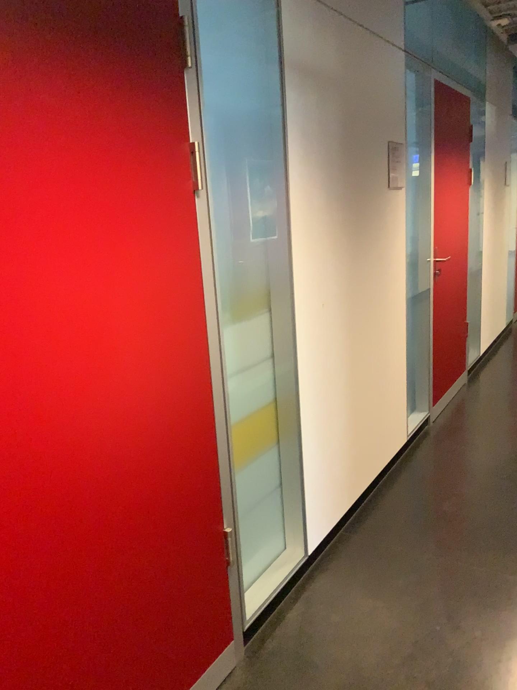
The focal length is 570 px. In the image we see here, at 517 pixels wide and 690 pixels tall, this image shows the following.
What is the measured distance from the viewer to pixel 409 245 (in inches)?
126

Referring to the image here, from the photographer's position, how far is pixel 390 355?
120 inches

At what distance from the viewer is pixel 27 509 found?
1159 mm

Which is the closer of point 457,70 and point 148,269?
point 148,269

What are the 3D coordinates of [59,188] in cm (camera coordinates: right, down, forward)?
(-41, -30, 117)

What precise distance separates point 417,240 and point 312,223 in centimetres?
136

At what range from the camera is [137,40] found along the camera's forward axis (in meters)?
1.34

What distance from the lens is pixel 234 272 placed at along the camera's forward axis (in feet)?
6.30

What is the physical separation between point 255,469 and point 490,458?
1.66 m

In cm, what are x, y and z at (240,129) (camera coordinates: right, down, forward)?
(-6, -68, 188)

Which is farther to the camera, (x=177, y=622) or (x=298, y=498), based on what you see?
(x=298, y=498)

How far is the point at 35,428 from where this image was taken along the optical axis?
3.82 ft

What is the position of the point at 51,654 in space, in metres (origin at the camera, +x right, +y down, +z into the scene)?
(-0.45, 0.68, 1.24)

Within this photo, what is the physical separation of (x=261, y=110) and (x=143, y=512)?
1.32 meters

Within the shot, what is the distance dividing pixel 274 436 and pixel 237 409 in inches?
10.9

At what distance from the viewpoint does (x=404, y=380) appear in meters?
3.25

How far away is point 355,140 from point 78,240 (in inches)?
63.1

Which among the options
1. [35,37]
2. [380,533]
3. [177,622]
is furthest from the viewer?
[380,533]

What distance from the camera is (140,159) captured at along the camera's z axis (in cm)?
137

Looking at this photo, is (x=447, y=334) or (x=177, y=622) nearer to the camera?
(x=177, y=622)

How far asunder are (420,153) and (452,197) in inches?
28.5

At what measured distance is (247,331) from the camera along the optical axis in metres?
2.03

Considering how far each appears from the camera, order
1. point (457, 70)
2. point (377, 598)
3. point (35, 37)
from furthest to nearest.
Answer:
point (457, 70) > point (377, 598) > point (35, 37)
